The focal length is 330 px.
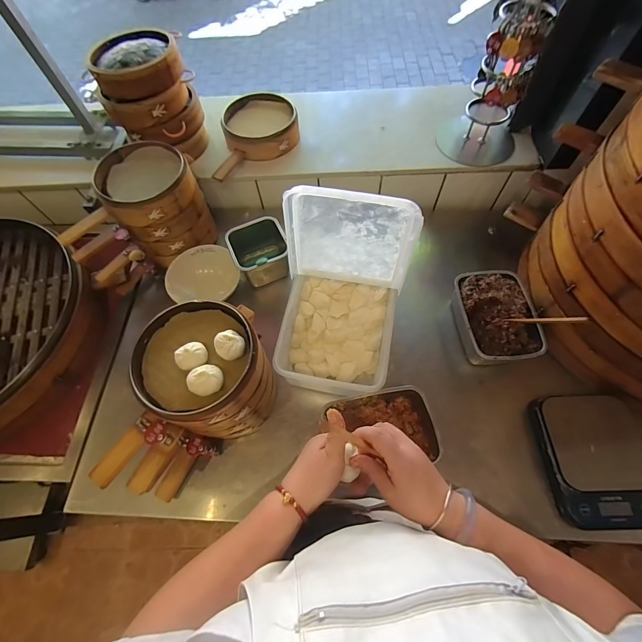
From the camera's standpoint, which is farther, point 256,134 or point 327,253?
point 256,134

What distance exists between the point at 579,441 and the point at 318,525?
46.9 centimetres

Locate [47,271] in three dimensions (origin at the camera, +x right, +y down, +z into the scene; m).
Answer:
(-0.608, -0.109, 0.728)

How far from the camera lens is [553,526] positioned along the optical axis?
1.715 ft

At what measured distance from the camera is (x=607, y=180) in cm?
49.4

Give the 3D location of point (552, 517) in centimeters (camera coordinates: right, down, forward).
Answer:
(37.5, 31.8, 53.0)

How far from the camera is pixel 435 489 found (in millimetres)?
372

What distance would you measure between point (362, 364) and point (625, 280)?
42.1 centimetres

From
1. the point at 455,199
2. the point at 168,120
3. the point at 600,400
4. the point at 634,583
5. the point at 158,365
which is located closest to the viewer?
the point at 158,365

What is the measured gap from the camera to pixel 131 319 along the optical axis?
2.412 ft

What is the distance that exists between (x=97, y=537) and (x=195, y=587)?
127.4 centimetres

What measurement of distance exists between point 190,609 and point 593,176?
2.576 ft

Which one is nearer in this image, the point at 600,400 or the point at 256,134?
the point at 600,400

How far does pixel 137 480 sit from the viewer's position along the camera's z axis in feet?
1.523

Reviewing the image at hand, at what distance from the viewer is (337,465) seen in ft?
1.292

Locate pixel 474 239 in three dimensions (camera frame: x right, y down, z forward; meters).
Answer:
(0.440, -0.235, 0.936)

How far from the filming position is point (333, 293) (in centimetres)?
67.3

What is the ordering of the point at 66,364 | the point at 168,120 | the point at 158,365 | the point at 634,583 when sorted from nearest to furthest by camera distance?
1. the point at 158,365
2. the point at 66,364
3. the point at 168,120
4. the point at 634,583

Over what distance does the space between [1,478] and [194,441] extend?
0.417 metres

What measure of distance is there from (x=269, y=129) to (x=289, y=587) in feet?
2.789

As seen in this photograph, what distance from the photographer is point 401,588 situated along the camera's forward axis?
0.256 metres

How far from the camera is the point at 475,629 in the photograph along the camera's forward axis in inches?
8.78

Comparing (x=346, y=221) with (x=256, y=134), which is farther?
(x=256, y=134)
